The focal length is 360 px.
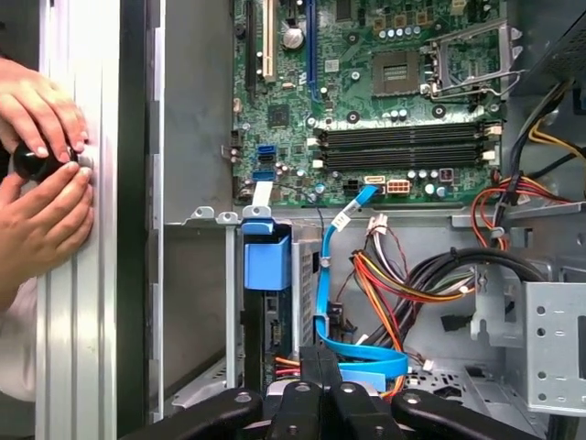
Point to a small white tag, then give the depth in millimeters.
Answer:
(343, 219), 285 millimeters

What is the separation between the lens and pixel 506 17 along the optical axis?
281 millimetres

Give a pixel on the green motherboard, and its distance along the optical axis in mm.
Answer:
(394, 92), 324 mm

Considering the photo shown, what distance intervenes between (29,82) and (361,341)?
42.7 centimetres

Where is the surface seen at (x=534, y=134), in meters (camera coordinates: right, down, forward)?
(0.181, -0.068, 0.269)

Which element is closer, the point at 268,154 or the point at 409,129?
the point at 409,129

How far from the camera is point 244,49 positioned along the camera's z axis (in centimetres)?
35.9

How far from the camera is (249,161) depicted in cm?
35.8

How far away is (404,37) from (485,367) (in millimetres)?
302

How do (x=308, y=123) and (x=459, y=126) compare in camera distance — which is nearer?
(x=459, y=126)

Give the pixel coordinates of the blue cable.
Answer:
[325, 276]

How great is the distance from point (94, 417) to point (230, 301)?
335 mm

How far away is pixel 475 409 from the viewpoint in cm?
25.1

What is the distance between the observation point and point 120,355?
0.21 m

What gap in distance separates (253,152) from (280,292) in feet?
0.61

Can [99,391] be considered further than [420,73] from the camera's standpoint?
Yes

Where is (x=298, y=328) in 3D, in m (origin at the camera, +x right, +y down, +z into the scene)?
(0.003, 0.061, 0.213)

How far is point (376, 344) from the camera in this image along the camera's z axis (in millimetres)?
270

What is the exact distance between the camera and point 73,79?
0.44m

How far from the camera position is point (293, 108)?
349 millimetres
